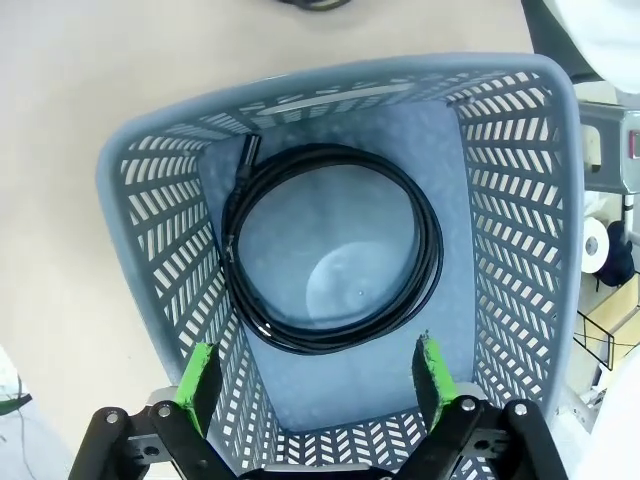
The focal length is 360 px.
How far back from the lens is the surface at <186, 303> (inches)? 7.3 inches.
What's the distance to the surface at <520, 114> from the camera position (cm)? Depth: 17.5 centimetres.
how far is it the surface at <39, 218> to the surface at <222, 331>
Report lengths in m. Roughly 0.202 metres in a straight line.
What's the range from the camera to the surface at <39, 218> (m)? I'd estimate 0.252 metres.
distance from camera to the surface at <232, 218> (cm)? Around 25.1 centimetres.
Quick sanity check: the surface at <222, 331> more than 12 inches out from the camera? No.
